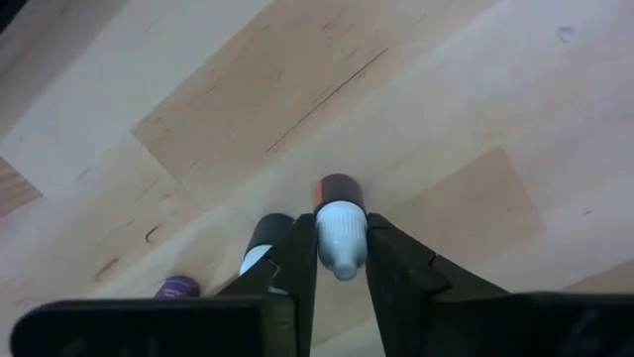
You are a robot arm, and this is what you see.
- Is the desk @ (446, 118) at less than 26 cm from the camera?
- yep
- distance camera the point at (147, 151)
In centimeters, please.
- about 12.8 cm
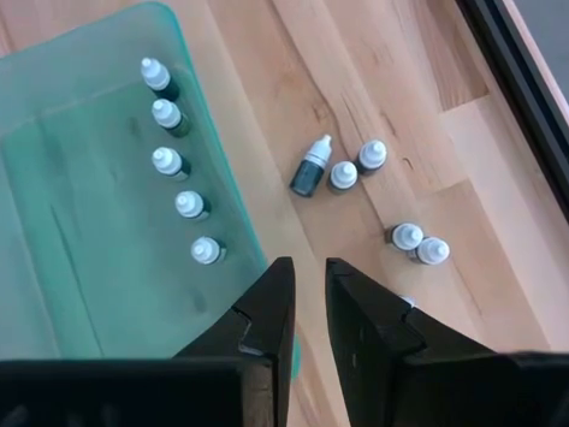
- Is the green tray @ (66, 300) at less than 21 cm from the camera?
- nope
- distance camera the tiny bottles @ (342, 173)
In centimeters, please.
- about 26.3 cm
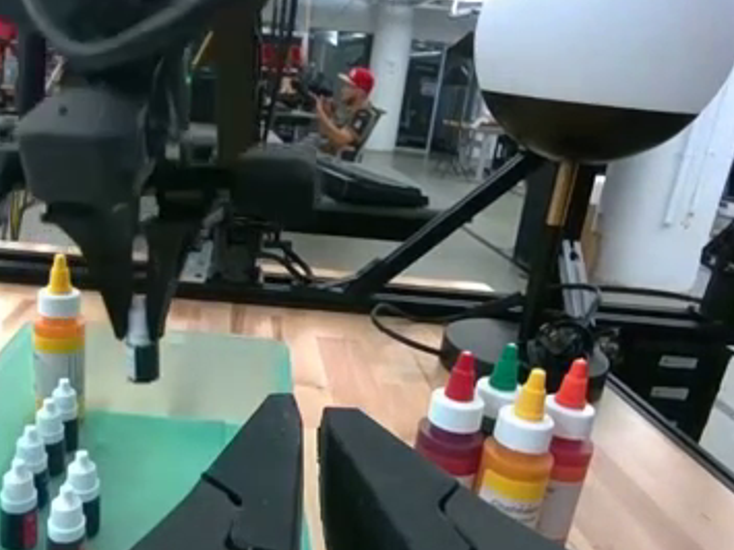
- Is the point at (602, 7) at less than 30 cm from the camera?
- nope
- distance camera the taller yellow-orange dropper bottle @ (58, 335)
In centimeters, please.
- about 45.7 cm
